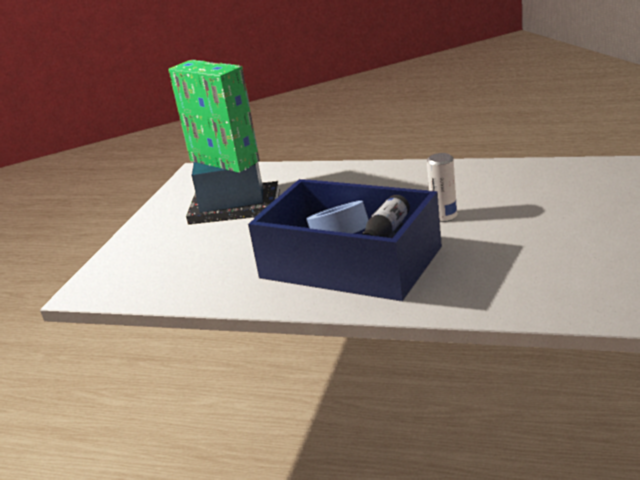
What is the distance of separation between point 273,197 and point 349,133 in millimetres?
2465

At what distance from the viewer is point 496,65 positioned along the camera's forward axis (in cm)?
488.4

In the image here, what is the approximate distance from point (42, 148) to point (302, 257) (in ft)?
11.408

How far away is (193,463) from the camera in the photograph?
2.221 meters

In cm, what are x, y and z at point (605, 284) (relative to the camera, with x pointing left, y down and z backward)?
(-48.8, 7.6, -138.5)

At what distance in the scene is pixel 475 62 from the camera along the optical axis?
4.992 m

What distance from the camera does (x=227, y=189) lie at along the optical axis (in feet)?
5.862

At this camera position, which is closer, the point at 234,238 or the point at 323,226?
the point at 323,226

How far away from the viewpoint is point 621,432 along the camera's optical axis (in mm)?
2101

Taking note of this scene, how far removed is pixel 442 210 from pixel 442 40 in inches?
152.26

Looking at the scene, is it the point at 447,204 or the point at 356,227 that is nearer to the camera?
the point at 356,227

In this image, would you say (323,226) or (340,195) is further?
(340,195)

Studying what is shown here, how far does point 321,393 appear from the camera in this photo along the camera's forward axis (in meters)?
2.408

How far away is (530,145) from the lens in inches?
148.78

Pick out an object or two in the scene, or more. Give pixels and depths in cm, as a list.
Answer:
- bottle (387, 217): 146.1 cm
- box (226, 187): 178.4 cm

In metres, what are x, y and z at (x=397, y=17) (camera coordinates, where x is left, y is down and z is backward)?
(-0.486, -1.394, -5.081)

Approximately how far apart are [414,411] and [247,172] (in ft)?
3.002

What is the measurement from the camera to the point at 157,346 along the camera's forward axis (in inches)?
108.11
